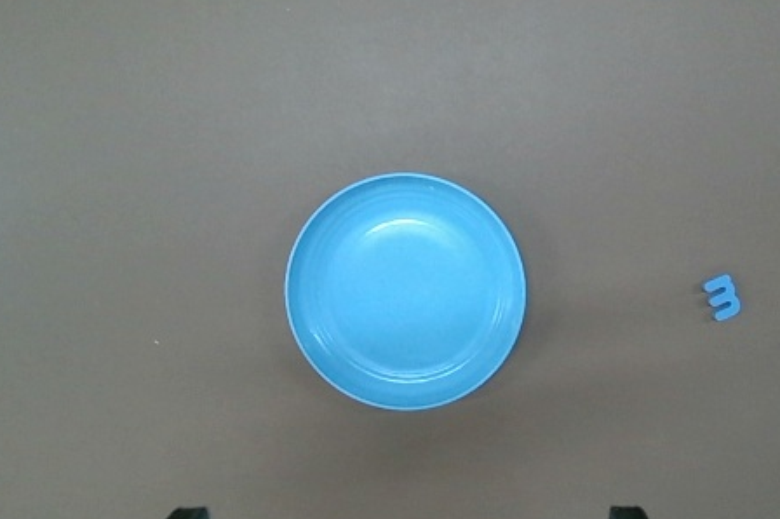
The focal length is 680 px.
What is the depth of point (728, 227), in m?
0.574
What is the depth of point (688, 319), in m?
0.583
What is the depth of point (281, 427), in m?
0.591
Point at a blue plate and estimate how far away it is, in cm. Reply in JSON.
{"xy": [404, 269], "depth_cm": 57.0}
